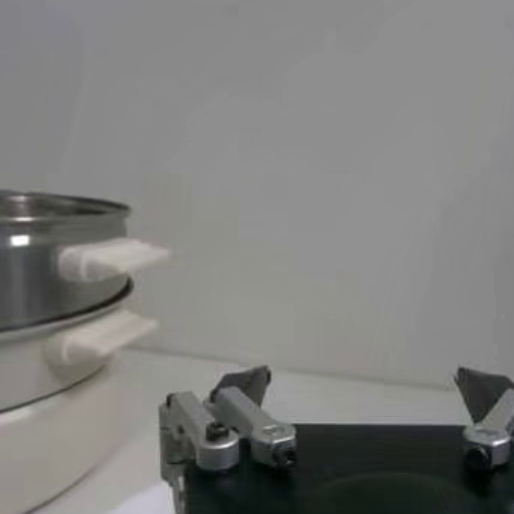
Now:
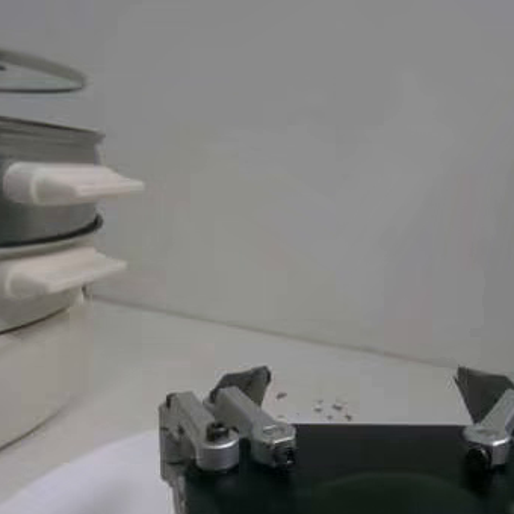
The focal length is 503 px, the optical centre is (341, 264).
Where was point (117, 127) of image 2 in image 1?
[133, 187]
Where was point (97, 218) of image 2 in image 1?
[128, 281]
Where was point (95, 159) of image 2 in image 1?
[125, 231]
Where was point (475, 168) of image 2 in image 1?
[465, 204]
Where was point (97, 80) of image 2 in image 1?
[113, 146]
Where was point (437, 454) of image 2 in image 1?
on the gripper
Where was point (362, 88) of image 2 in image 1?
[356, 138]
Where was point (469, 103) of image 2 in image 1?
[455, 146]
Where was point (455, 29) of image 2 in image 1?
[437, 80]
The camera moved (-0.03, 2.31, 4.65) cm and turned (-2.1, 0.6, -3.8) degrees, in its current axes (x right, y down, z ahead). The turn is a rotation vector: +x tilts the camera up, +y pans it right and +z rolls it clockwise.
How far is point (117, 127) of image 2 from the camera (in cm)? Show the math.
Match in image 1: (133, 187)
Lens distortion: small
Without the rotation = (133, 187) rotated by (2.1, -0.6, 3.8) degrees = (132, 154)
Disparity in y = 154 − 127 = 27 px
Pixels from centre = 154 − 264 = -110 px
Depth = (focal length × move down − pixels from centre × move ahead) / disparity = (503 × 2.31 − (-110) × 4.65) / 27 = (1161.93 − (-511.5)) / 27 = 1673.43 / 27 = 62.0 cm
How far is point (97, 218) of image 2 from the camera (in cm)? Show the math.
Match in image 1: (128, 281)
Lens distortion: small
Without the rotation = (128, 281) rotated by (2.1, -0.6, 3.8) degrees = (122, 248)
Disparity in y = 248 − 218 = 30 px
Pixels from centre = 248 − 264 = -16 px
Depth = (focal length × move down − pixels from centre × move ahead) / disparity = (503 × 2.31 − (-16) × 4.65) / 30 = (1161.93 − (-74.4)) / 30 = 1236.33 / 30 = 41.2 cm
